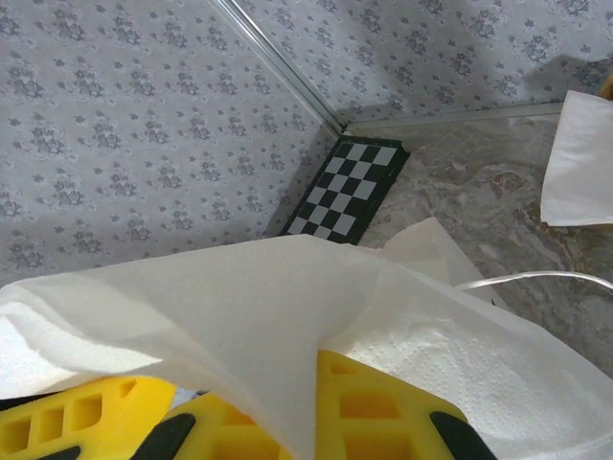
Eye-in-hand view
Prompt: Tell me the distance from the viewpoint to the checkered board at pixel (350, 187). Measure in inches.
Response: 30.0

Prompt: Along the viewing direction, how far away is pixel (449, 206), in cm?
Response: 63.9

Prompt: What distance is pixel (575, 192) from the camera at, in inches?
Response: 18.0

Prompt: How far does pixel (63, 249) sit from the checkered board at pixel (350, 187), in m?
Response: 0.527

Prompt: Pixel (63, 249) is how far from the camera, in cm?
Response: 61.8

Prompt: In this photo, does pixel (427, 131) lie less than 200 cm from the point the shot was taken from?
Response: Yes

